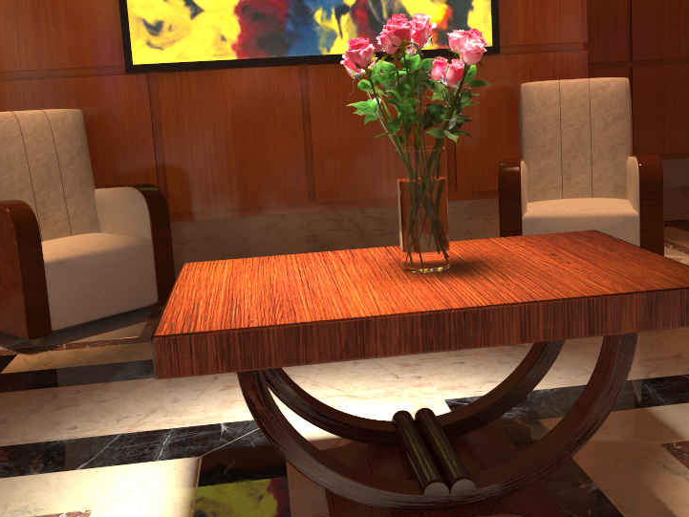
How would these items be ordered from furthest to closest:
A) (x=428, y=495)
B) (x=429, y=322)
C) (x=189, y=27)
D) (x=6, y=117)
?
(x=189, y=27), (x=6, y=117), (x=428, y=495), (x=429, y=322)

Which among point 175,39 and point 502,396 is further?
point 175,39

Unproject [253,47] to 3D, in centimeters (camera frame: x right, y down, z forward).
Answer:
(-48, -111, 443)

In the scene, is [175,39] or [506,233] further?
[175,39]

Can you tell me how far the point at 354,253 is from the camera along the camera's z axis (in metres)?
2.27

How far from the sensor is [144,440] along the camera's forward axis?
2.51 m

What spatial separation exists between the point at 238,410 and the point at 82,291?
1278 mm

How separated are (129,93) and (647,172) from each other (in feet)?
8.67

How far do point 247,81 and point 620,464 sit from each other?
3052mm

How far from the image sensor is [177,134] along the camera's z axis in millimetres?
4533

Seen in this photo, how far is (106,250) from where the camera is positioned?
3728 mm

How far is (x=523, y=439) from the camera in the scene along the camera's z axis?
232 cm

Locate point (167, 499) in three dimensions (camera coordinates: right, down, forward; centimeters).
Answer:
(-43, 59, 213)

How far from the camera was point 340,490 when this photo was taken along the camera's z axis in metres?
1.84

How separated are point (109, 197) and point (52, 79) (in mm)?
844

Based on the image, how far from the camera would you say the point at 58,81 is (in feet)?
14.5

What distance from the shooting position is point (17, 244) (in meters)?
3.43

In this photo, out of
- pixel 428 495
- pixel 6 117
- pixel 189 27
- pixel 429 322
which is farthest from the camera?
pixel 189 27

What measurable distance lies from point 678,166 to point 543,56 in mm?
3117

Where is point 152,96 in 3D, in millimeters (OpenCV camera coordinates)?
(-1020, -859, 4502)

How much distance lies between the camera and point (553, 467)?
1889 mm

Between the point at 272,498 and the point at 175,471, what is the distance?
1.09 ft
